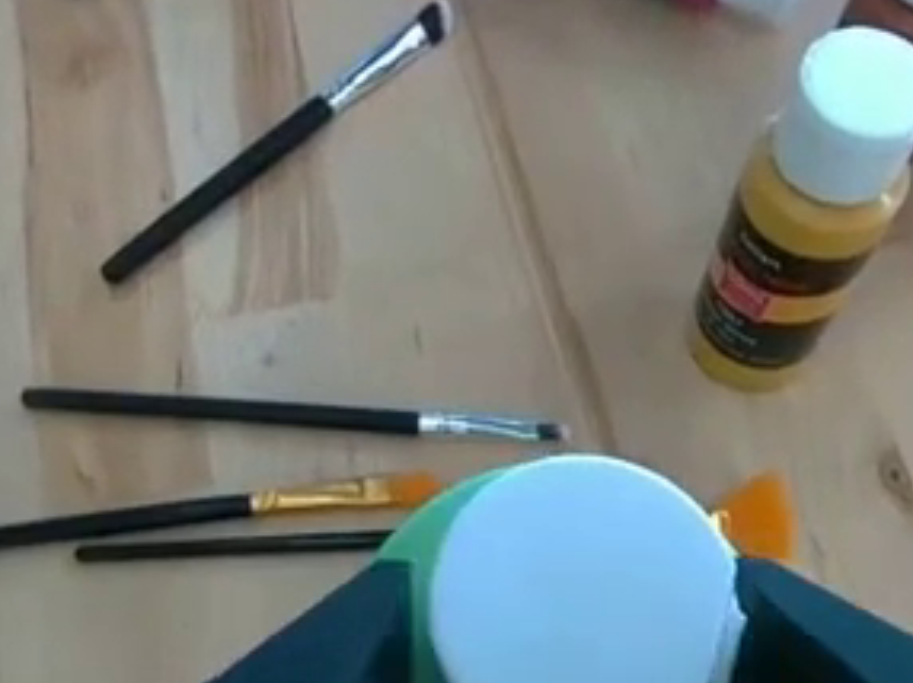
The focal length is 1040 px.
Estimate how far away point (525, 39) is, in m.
0.328
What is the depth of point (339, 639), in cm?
8.5
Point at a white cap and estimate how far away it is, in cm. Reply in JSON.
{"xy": [585, 620], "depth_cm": 9.7}
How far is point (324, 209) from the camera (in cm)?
30.0
